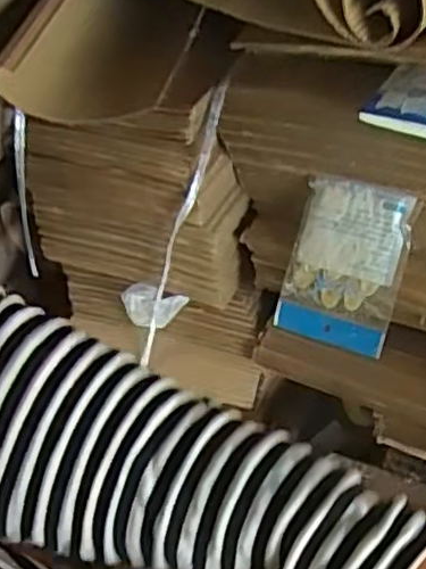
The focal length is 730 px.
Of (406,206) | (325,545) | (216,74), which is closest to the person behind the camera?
(325,545)

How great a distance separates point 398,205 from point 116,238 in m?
0.36

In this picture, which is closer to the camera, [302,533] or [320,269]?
[302,533]

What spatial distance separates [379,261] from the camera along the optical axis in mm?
811

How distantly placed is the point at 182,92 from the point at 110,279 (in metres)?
0.25

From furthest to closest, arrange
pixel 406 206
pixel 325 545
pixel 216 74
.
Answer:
1. pixel 216 74
2. pixel 406 206
3. pixel 325 545

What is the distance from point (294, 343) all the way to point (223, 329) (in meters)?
0.11

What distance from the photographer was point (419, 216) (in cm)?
82.2

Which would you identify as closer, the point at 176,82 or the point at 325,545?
the point at 325,545

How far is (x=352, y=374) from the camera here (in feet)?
2.73

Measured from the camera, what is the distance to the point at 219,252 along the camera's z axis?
921 millimetres

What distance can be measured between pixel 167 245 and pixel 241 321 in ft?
0.42

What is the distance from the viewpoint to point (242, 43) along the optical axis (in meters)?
0.88

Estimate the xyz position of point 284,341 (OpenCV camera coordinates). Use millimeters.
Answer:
(88, 70, 887)

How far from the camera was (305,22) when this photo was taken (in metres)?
0.81

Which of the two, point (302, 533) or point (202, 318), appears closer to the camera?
point (302, 533)

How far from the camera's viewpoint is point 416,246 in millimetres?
845

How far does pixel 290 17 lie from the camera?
0.82 m

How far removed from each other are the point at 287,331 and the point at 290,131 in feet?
0.74

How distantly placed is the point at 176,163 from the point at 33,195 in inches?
8.57

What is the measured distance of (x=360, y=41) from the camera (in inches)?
30.69

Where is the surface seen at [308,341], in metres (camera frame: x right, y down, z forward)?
(0.115, 0.069, 0.868)

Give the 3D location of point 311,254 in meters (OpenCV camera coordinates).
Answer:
(0.116, -0.033, 0.855)
